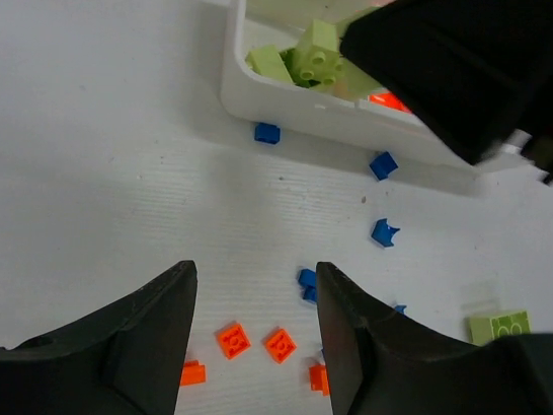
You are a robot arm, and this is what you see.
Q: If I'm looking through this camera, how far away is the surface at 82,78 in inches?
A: Approx. 9.3 in
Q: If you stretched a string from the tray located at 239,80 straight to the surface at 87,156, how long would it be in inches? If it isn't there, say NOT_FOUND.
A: Approx. 3.8 in
